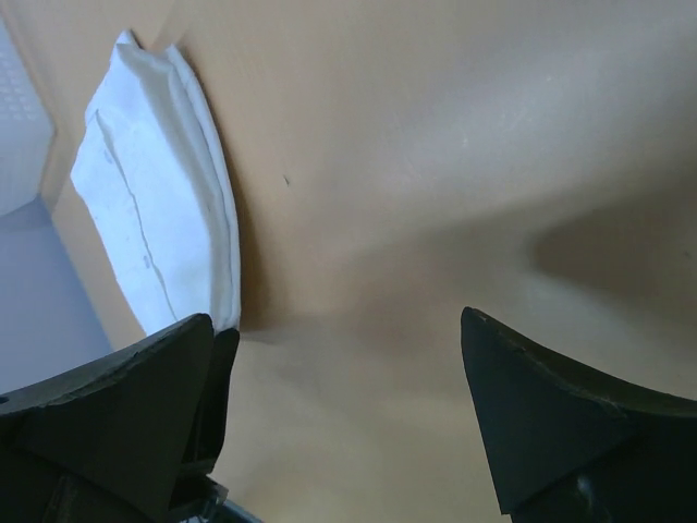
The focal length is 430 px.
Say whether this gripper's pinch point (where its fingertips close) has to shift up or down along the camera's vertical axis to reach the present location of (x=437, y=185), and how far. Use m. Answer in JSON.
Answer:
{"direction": "up", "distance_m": 0.052}

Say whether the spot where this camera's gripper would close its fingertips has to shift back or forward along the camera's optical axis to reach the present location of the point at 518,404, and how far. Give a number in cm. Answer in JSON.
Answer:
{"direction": "back", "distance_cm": 5.1}

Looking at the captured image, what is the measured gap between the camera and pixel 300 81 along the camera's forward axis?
211 millimetres

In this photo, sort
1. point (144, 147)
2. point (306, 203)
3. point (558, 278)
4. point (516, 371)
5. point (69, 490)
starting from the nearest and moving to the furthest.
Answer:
point (69, 490) < point (516, 371) < point (558, 278) < point (306, 203) < point (144, 147)

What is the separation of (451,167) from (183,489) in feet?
0.719

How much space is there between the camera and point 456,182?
170mm

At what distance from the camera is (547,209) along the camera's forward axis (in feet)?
0.488

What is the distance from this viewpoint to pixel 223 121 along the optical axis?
0.269 meters

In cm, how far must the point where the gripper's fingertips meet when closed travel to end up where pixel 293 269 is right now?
12.8

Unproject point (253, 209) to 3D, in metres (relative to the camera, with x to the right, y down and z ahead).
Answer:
(-0.063, -0.036, 0.280)

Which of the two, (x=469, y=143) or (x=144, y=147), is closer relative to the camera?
(x=469, y=143)

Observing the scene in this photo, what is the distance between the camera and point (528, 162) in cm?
14.8

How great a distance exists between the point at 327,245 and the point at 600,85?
0.494 feet

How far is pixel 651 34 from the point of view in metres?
0.113

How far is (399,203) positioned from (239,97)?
0.410 feet

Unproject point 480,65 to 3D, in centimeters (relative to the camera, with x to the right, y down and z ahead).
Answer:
(4.5, -6.9, 14.7)

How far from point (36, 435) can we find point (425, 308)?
0.164 metres

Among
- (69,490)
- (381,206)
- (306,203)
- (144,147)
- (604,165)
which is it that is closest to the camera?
(69,490)

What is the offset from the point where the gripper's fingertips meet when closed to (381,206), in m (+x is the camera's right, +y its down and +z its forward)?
(0.020, -0.046, 0.053)

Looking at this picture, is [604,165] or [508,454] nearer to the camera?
[508,454]

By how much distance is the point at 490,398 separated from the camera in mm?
118

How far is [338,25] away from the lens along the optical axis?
0.601ft

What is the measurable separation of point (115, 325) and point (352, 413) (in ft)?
1.798

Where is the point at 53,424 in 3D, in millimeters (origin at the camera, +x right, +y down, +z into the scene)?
(-49, 26, 70)

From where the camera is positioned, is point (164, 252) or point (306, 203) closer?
point (306, 203)

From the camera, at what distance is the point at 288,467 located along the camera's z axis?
0.395 m

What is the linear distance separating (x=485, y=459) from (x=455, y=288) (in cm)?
9.2
